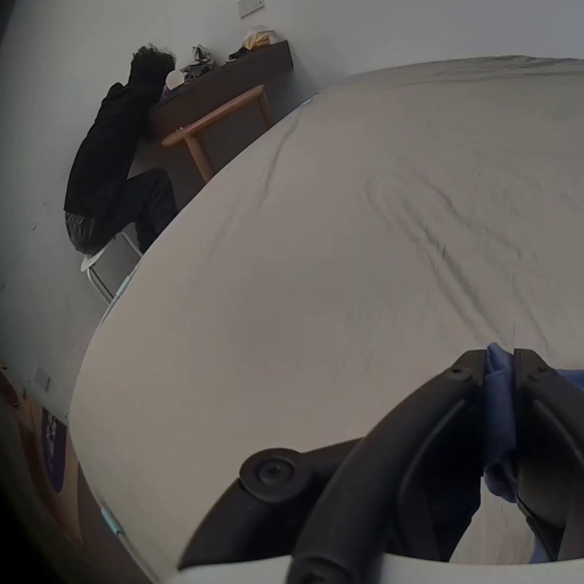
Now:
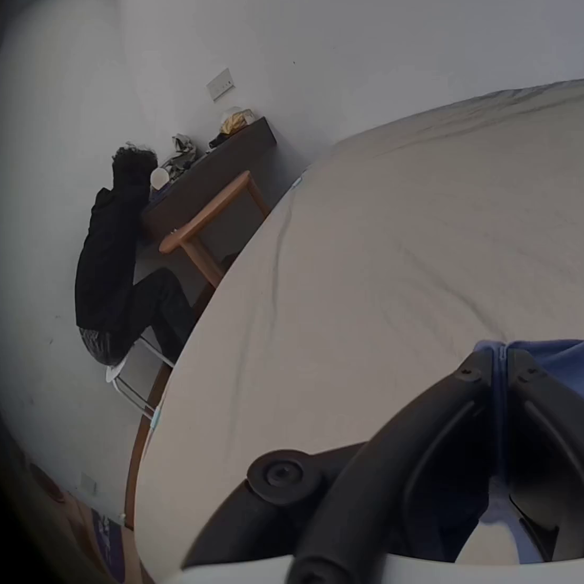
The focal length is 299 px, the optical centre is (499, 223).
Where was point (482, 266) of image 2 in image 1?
[465, 170]
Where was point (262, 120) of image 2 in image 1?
[284, 42]
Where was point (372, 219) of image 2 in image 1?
[374, 130]
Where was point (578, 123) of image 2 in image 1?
[580, 89]
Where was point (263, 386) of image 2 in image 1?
[238, 248]
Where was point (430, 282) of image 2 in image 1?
[416, 176]
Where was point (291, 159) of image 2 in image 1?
[304, 82]
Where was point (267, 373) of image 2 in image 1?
[245, 238]
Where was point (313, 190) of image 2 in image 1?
[322, 107]
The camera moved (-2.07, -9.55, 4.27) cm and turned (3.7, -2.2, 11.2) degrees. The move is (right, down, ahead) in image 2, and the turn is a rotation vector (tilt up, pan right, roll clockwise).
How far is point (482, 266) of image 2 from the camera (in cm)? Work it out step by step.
Same point in image 1: (465, 170)
Lens distortion: small
Corrected for the turn = (465, 170) rotated by (-3.7, 2.2, -11.2) degrees = (469, 196)
Parallax in y = 196 - 266 = -70 px
Pixels from centre = 196 - 223 = -27 px
Depth = (focal length · move down - pixels from centre · move ahead) / parallax = (299 · (-9.55) - (-27) · 4.27) / (-70) = (-2855.45 - (-115.29)) / (-70) = -2740.16 / (-70) = 39.1 cm
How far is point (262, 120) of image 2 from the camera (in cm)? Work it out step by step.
Same point in image 1: (284, 42)
Lens distortion: too large to triangulate
Depth ≈ 99.3 cm
